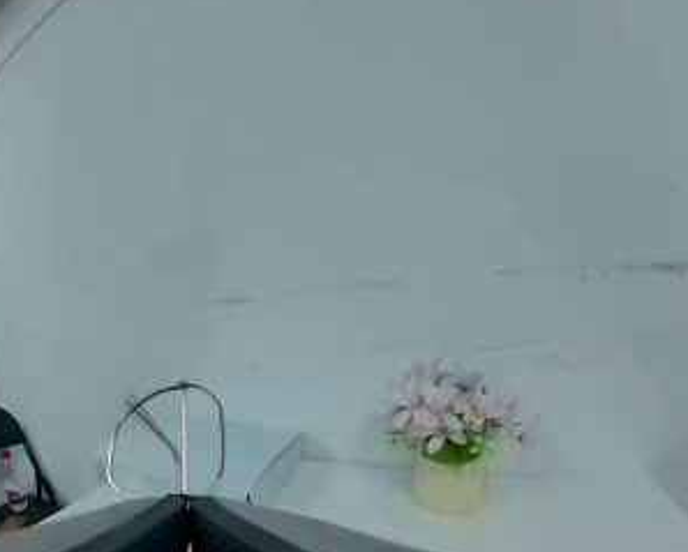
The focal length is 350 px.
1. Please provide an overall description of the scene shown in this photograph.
The photograph shows a white surface against a pale, scuffed wall. A cream pot of pale pink flowers with green leaves stands to the right, while a light-coloured box-like object and a thin looped metal frame appear to the left. Part of a dark chair and a bottle with a red cap are visible at the left edge.
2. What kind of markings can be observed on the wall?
Dark, roughly horizontal scuff marks
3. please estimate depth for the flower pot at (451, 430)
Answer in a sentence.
The distance between the camera and the flower pot at (451, 430) comes out to 41.9 cm.
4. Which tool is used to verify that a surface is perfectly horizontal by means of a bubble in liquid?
A spirit level
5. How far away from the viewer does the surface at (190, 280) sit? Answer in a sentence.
From the viewpoint of this photo, the surface at (190, 280) is 65.0 cm away.
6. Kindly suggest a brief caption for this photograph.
Potted pink flowers beside a scuffed wall
